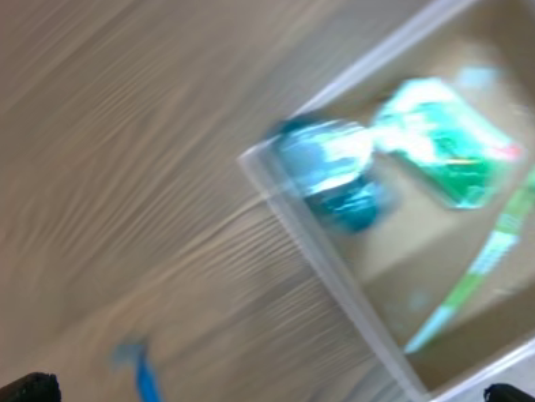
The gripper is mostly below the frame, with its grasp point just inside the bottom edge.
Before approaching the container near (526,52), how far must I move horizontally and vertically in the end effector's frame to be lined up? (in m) Right: 0.171 metres, up: 0.058 metres
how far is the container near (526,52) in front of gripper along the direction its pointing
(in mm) 246 millimetres
